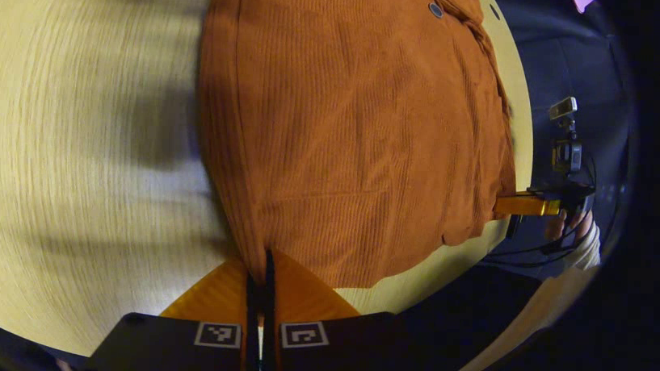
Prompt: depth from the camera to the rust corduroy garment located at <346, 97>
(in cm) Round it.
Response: 17

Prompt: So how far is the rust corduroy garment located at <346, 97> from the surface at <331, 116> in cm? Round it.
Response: 2

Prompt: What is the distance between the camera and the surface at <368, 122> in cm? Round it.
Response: 18

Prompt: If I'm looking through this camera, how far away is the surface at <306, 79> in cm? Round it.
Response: 15

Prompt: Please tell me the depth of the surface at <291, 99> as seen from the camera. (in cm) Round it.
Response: 15

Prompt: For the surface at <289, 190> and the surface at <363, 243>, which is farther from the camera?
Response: surface at <363, 243>

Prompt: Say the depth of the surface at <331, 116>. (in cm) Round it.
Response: 17

